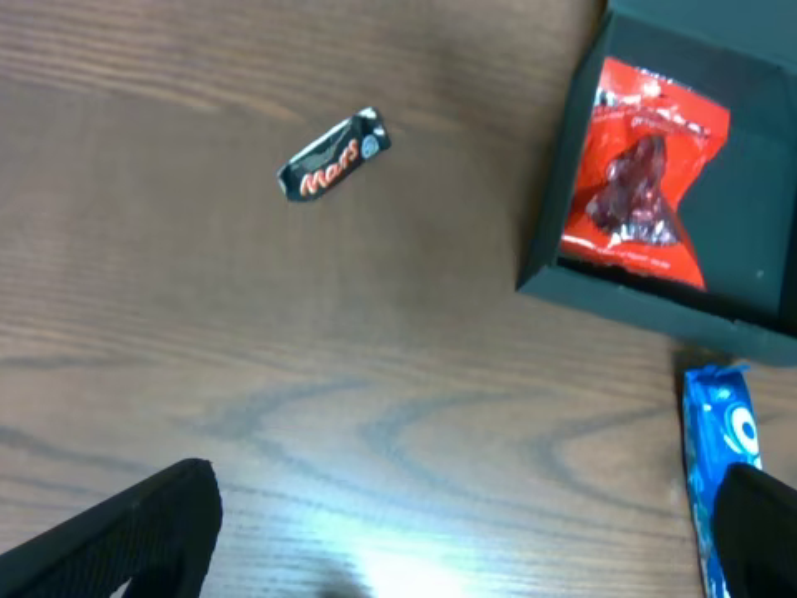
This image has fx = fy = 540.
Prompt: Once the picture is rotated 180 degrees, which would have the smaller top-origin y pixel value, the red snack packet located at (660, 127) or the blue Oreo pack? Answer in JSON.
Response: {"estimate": "the blue Oreo pack"}

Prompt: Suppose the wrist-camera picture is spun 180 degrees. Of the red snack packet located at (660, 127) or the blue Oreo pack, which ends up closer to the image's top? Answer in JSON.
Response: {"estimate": "the blue Oreo pack"}

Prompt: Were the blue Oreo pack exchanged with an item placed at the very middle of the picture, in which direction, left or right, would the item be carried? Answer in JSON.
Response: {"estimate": "right"}

